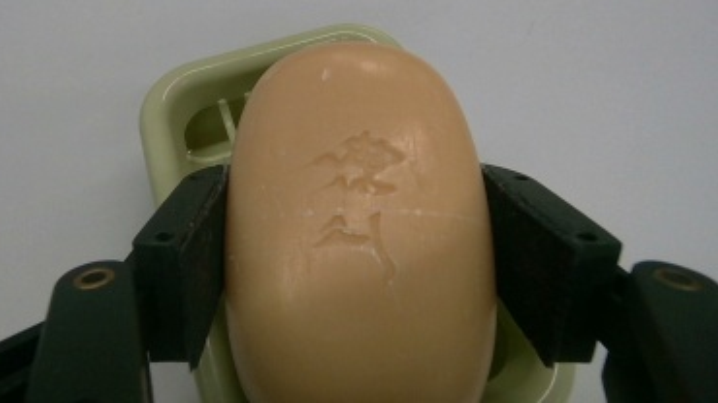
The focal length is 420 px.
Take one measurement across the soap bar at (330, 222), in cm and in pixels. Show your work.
Actual size ~ 5.1 cm
Opposite edges: (228, 222), (488, 222)
Size in the image = 488 - 228 = 260 px
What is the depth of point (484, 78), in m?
0.17
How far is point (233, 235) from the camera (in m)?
0.08
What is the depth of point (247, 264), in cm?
7.7
